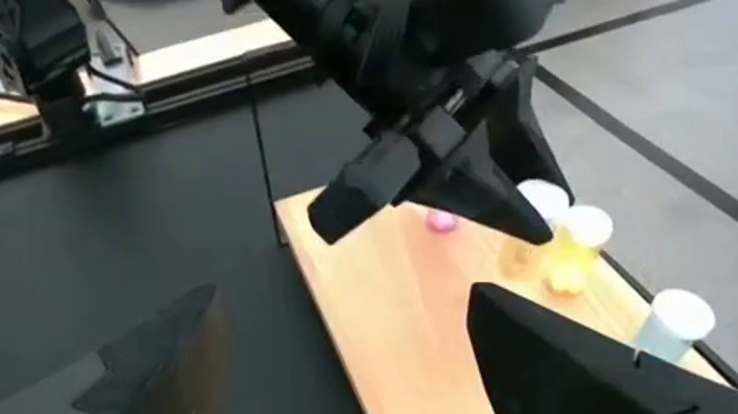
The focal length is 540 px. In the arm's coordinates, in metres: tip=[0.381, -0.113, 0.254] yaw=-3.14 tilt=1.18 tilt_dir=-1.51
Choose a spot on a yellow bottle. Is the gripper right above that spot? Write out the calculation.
Yellow bottle: at (583, 227)
Where the gripper would land: below the image
Error right in the image ≈ 0.144 m
Error up in the image ≈ 0.162 m
Image right, in the arm's axes = (cos(yaw), sin(yaw)) = (cos(-3.14), sin(-3.14)) = (-1.000, -0.002)
Image up, in the arm's axes = (-sin(yaw), cos(yaw)) = (0.002, -1.000)
Move = error right × image right + error up × image up = 0.144 × (-1.000, -0.002) + 0.162 × (0.002, -1.000) = (-0.144, -0.162) m
Goal = tip + move = (0.381, -0.113) + (-0.144, -0.162) = (0.237, -0.275) m
Distance to move = √((-0.144)² + (-0.162)²) = 0.217 m
Lined up (within 0.02 m)? 0.217 ≥ 0.02, so no
